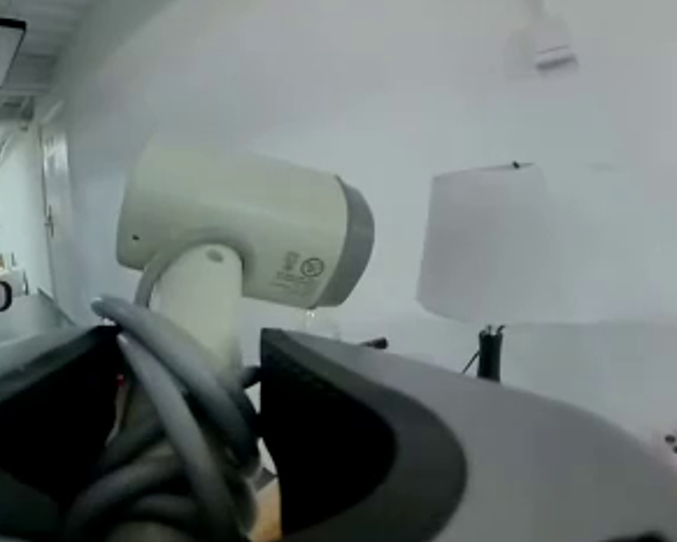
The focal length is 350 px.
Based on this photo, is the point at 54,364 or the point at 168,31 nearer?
the point at 54,364

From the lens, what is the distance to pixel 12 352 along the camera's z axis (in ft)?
0.223

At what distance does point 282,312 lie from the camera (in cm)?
129.6

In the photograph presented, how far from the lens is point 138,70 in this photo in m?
1.478

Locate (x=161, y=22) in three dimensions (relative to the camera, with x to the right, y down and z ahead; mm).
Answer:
(-801, -1211, 1277)

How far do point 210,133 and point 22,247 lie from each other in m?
4.068

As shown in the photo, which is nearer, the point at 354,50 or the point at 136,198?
the point at 136,198

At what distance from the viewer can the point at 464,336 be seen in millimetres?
875

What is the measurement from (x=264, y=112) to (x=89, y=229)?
2.030 m

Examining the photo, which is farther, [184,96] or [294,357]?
[184,96]

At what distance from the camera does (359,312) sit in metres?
1.094

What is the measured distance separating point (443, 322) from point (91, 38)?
2822 mm

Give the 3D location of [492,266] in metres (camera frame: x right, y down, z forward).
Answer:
(0.178, 0.000, 0.436)

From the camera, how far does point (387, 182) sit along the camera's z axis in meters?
0.951

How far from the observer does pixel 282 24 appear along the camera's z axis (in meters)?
0.961

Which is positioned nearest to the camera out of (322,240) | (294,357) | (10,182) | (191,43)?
(294,357)

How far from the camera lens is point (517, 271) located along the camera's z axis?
42.6 centimetres

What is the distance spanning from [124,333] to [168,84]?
5.540 feet

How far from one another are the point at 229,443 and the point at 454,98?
88.7cm

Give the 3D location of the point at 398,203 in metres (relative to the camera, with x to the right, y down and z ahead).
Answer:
(0.160, -0.169, 0.951)

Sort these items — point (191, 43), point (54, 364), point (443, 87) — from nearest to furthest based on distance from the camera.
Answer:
point (54, 364)
point (443, 87)
point (191, 43)

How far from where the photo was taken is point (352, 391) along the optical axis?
85 millimetres

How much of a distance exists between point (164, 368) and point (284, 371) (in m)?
0.035
